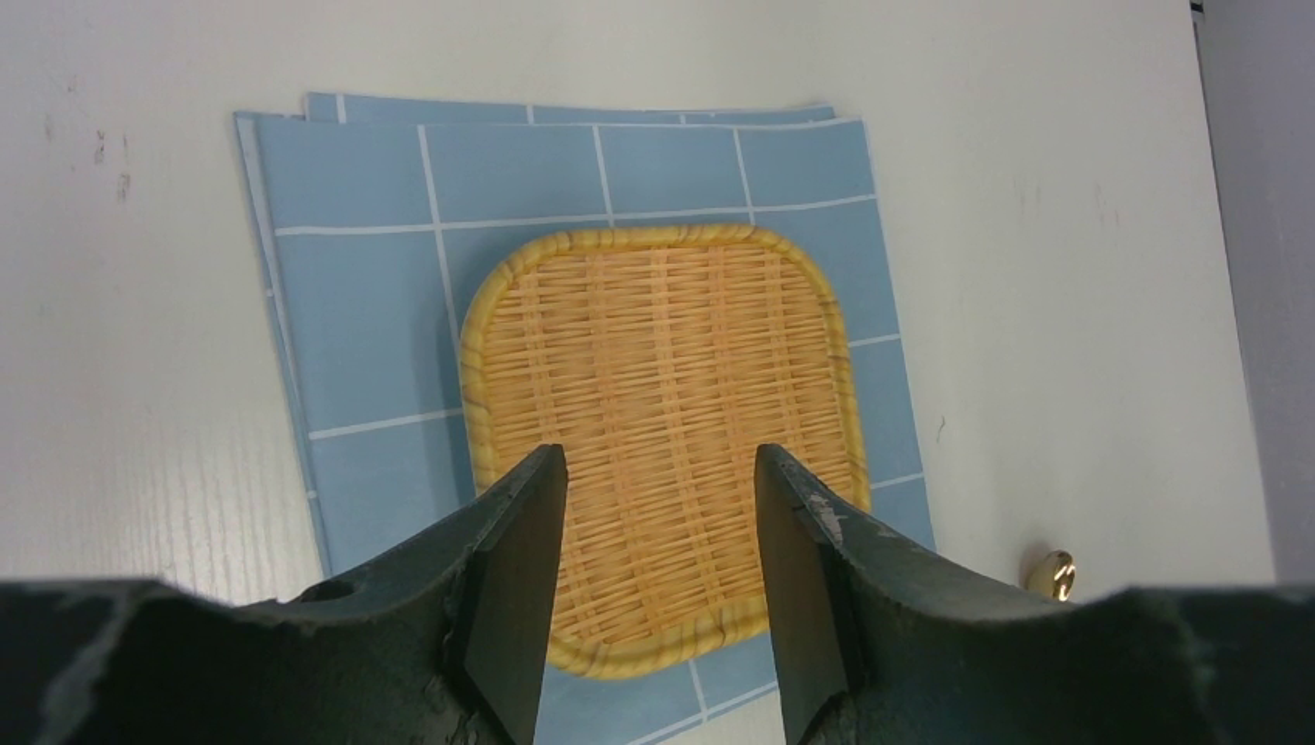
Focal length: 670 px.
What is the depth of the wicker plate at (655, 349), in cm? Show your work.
Physical size ≈ 19.8 cm
Opposite edges: (632, 228), (699, 652)
Apparent size = sqrt((699 - 632)^2 + (652 - 228)^2) = 429 px
Depth = focal length * physical size / apparent size = 670 * 19.8 / 429 = 30.9 cm
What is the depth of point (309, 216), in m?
0.274
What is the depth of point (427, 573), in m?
0.079
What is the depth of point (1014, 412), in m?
0.444
